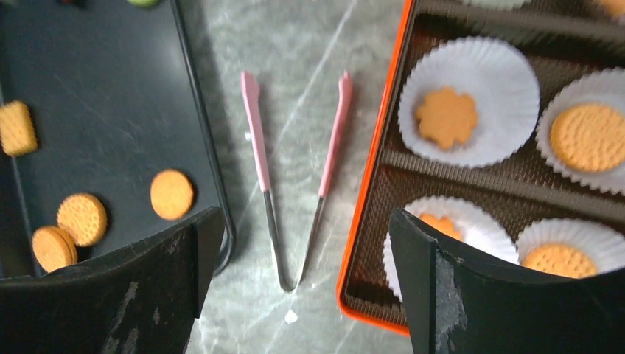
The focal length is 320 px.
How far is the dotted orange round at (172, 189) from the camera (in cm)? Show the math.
Physical size ≈ 4.5 cm
Edge pixels: (172, 169), (172, 220)
Size in the image = 220 − 169 = 51 px
Depth = focal length × physical size ÷ size in the image = 320 × 4.5 ÷ 51 = 28.2 cm
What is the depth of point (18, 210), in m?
0.317
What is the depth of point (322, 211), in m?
0.268
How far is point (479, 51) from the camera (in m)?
0.227
